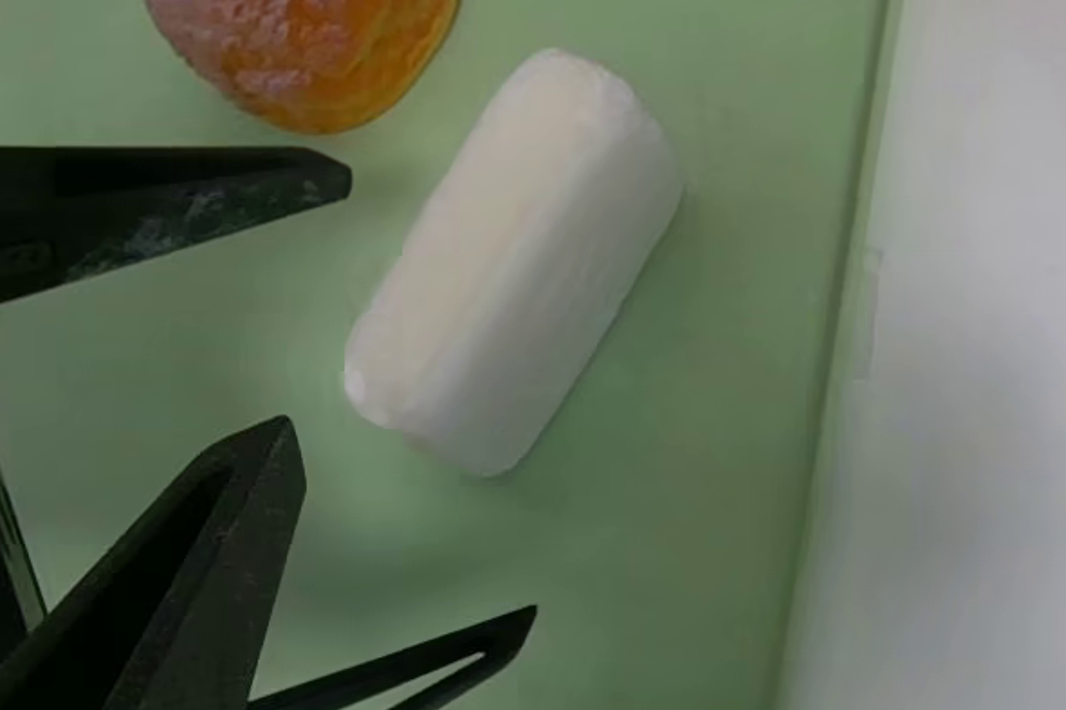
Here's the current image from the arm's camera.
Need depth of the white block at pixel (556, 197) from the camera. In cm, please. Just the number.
23.1
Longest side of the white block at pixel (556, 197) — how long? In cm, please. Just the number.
8.3
